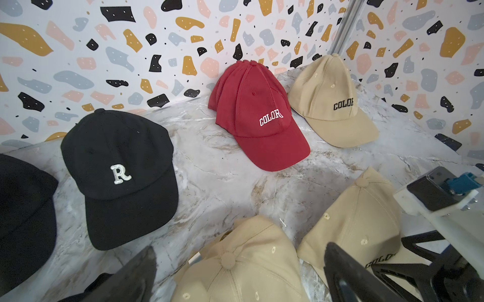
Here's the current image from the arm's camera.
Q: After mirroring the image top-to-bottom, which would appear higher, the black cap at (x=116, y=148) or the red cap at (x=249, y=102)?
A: the black cap
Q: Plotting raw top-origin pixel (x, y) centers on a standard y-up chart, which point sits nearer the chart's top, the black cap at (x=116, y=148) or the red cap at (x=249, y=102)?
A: the black cap
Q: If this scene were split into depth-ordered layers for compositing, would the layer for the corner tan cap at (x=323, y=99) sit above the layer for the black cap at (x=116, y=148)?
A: no
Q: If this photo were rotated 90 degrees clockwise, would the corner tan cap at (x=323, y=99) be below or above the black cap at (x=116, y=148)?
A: below
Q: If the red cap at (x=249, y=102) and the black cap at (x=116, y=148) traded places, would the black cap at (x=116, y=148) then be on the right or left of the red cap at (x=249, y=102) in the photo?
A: right
